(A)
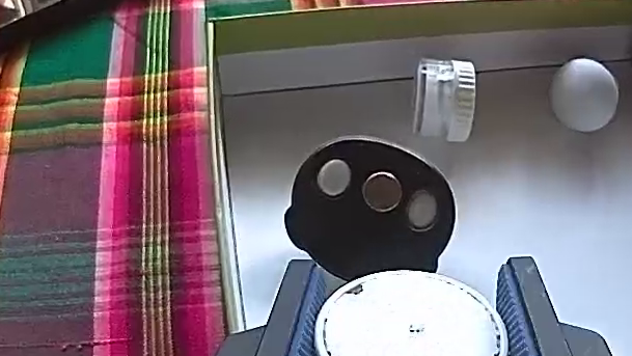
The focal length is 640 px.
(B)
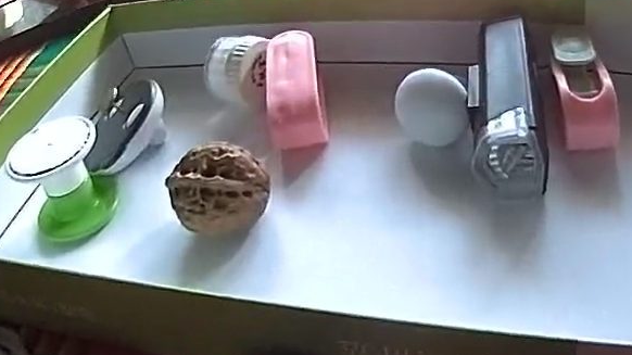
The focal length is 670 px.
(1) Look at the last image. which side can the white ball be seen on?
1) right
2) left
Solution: 1
